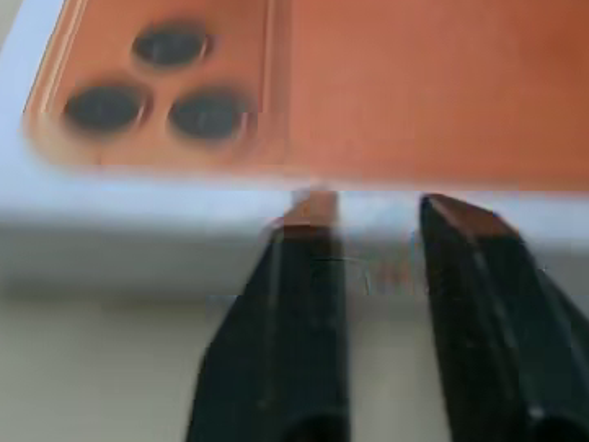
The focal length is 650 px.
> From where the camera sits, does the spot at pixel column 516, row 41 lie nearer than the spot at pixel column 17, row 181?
no
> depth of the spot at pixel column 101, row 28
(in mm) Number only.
124
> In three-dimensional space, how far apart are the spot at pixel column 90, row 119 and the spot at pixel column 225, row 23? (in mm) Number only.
34
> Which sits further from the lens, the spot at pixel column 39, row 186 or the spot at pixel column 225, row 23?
spot at pixel column 225, row 23
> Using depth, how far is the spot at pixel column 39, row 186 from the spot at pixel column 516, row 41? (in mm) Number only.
94
